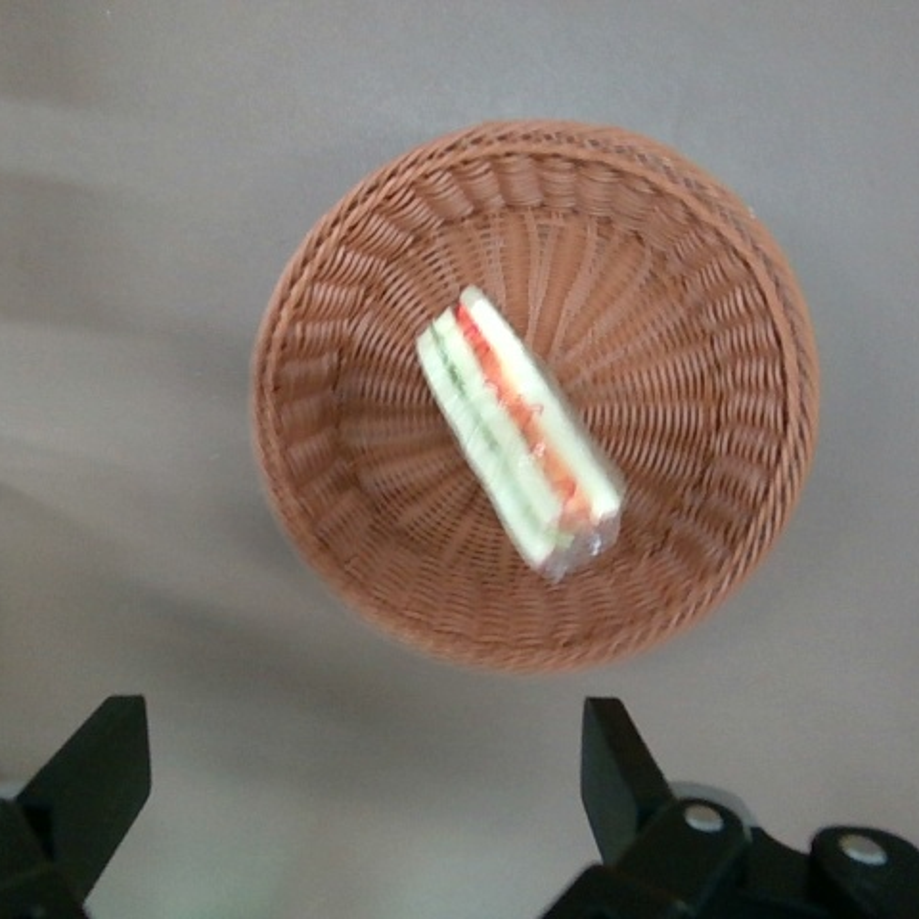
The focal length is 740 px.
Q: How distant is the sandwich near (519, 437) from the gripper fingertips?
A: about 8.0 inches
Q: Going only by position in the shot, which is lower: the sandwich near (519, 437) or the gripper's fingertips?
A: the gripper's fingertips
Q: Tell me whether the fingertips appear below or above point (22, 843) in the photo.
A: above
